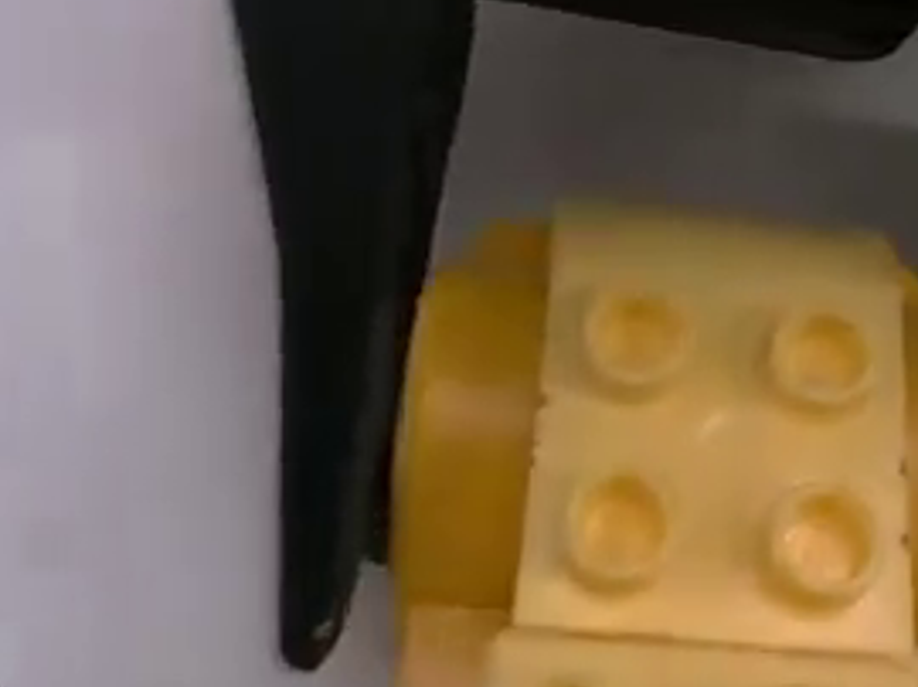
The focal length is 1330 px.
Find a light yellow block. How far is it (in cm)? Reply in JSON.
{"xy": [722, 430], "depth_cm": 11.2}
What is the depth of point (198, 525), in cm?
14.3
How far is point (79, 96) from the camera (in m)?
0.17
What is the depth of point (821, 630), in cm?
10.5
